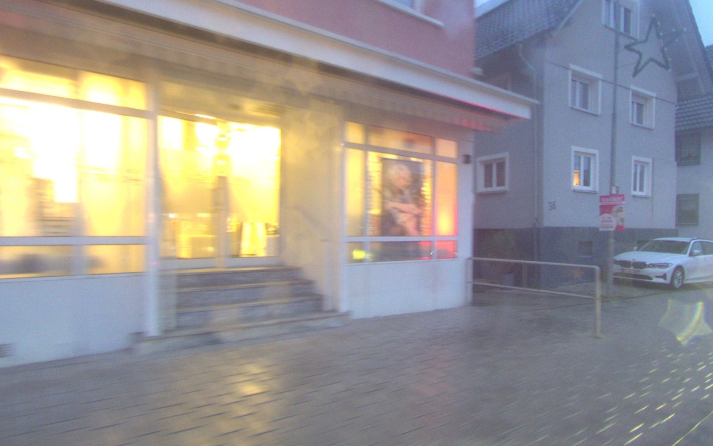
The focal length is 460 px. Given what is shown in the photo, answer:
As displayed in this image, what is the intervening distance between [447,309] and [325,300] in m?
2.42

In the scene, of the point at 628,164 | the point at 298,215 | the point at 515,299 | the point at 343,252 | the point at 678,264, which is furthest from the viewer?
the point at 628,164

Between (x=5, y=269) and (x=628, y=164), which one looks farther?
(x=628, y=164)

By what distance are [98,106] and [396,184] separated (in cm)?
418

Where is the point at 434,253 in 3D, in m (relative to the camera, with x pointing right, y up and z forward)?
(1.35, -0.51, 7.80)

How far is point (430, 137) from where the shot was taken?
793 centimetres

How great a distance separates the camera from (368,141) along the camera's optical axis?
7.00 m

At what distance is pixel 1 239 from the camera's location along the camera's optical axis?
176 inches

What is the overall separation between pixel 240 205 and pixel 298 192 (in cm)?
87

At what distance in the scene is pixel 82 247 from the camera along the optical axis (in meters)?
4.80

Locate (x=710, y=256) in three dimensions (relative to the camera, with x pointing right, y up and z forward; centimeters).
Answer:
(1044, -95, 1305)

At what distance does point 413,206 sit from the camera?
7.63 metres

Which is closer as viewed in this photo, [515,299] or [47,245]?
[47,245]

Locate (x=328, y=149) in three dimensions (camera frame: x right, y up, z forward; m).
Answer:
(-0.40, 1.02, 6.64)

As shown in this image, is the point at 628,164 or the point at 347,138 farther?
the point at 628,164

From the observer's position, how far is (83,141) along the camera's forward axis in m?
4.82

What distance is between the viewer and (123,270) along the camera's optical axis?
504 centimetres

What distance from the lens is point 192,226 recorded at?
804cm

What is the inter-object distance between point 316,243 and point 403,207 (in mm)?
1590

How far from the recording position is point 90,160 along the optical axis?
4.89 m

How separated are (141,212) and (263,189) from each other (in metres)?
2.25

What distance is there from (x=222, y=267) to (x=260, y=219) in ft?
2.99

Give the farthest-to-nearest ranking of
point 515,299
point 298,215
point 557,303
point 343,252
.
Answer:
point 515,299 > point 557,303 > point 298,215 > point 343,252
